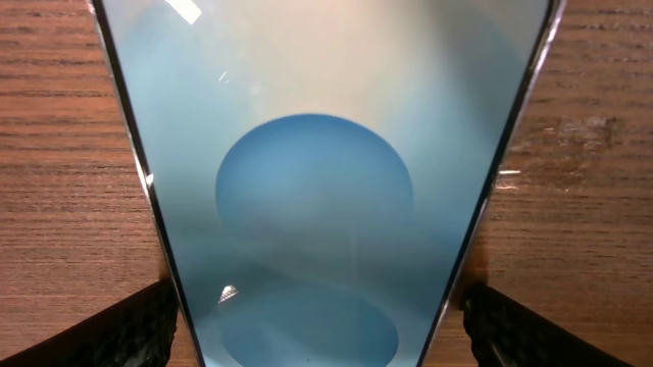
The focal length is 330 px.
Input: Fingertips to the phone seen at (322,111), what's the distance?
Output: Right now, the phone seen at (322,111) is 5.8 cm from the gripper tips.
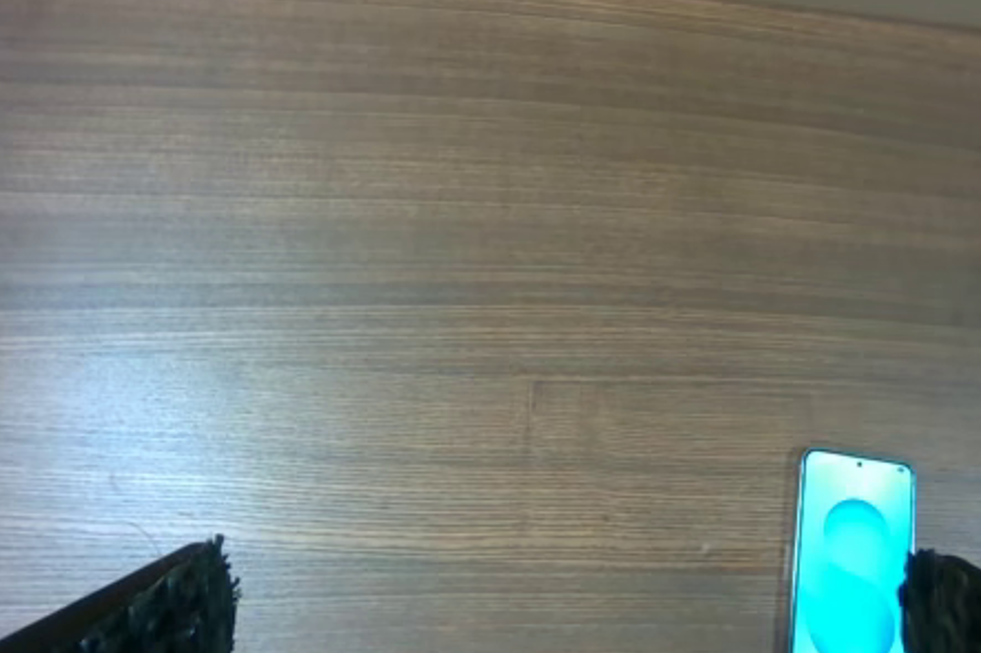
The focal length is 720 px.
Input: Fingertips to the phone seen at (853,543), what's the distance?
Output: Right now, the phone seen at (853,543) is 37.2 cm from the gripper tips.
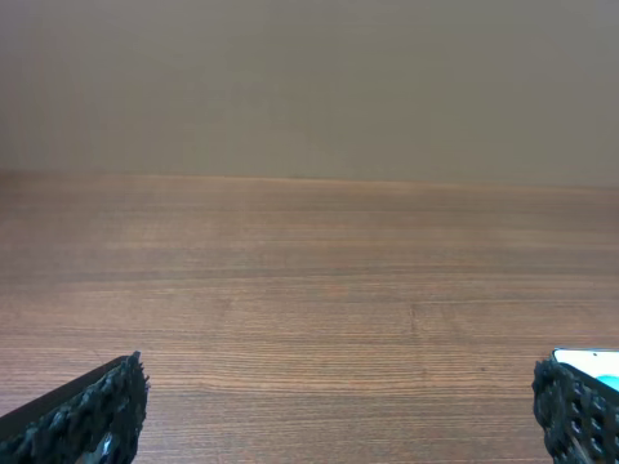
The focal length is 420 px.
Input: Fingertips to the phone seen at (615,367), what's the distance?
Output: Right now, the phone seen at (615,367) is 31.4 cm from the gripper tips.
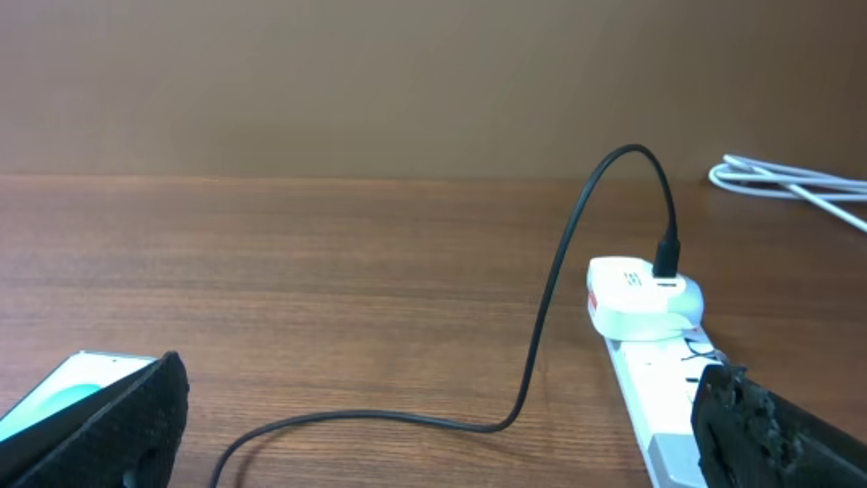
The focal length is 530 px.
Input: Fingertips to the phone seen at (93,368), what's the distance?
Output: Right now, the phone seen at (93,368) is 34.9 cm from the gripper tips.
